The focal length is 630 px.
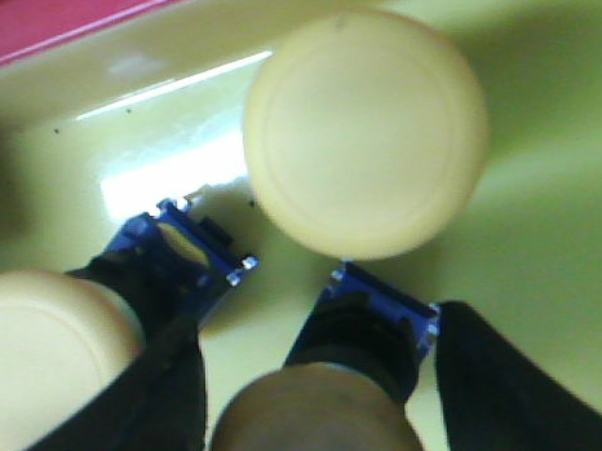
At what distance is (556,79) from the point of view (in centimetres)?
16.0

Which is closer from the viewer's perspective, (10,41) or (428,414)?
(10,41)

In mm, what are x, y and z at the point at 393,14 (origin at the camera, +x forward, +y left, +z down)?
(96, -14, -32)

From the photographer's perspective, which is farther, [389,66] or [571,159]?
[571,159]

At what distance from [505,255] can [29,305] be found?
118 mm

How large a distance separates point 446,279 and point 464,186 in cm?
8.4

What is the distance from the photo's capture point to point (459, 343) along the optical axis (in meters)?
0.10

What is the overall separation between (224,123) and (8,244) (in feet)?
0.26

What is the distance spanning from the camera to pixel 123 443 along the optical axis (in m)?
0.08

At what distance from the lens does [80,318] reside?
110mm

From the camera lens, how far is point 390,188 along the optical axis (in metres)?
0.10

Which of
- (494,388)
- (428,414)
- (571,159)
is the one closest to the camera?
(494,388)

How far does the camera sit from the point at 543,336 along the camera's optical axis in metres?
0.17

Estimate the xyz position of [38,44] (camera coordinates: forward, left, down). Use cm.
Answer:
(15.2, 6.3, -4.3)

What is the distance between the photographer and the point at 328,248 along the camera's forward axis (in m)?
0.10

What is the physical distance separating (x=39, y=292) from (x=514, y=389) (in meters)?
0.08

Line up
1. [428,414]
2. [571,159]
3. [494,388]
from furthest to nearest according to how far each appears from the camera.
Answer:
[428,414], [571,159], [494,388]

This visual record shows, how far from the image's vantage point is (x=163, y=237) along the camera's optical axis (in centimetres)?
14.7

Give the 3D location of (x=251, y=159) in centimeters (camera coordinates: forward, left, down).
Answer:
(10.3, 0.8, -1.1)

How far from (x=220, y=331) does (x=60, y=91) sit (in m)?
0.08

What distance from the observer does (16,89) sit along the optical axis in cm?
16.6

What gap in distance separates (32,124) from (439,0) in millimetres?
121

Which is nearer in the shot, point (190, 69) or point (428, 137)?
point (428, 137)
